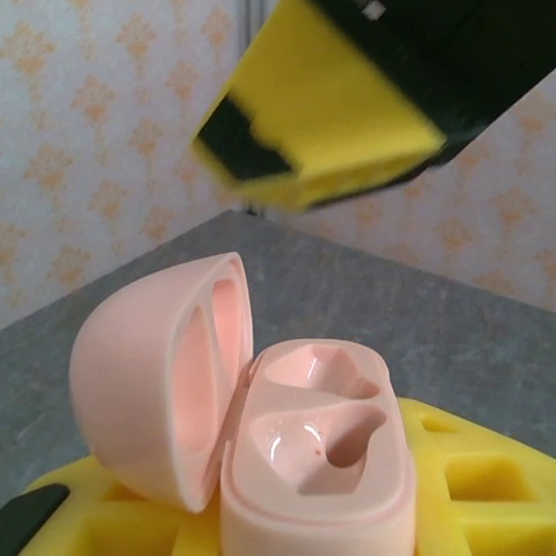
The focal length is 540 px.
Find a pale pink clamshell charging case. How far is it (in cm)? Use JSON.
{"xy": [292, 441], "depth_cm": 6.0}
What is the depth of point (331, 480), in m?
0.055
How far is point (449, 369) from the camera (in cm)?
55.6
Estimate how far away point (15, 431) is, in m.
0.460
